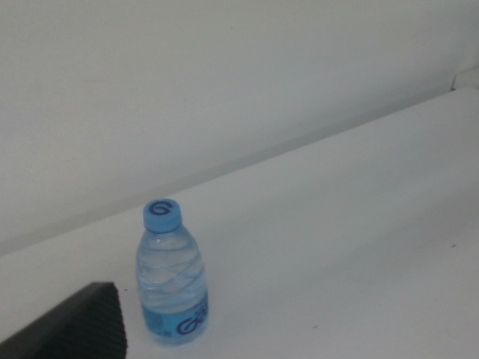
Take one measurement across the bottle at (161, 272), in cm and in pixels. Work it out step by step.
Physical size ≈ 6.0 cm
Edge pixels: (137, 276), (203, 267)
Size in pixels = sqrt((203 - 137)^2 + (276 - 267)^2) = 67 px
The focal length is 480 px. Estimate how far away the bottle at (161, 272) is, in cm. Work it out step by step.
Depth = focal length * physical size / size in pixels = 480 * 6.0 / 67 = 43.0 cm
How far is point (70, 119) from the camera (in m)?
0.605
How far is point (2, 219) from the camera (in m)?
0.622
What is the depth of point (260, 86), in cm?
75.3
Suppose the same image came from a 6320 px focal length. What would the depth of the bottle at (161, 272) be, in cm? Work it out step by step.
Depth = focal length * physical size / size in pixels = 6320 * 6.0 / 67 = 566.0 cm
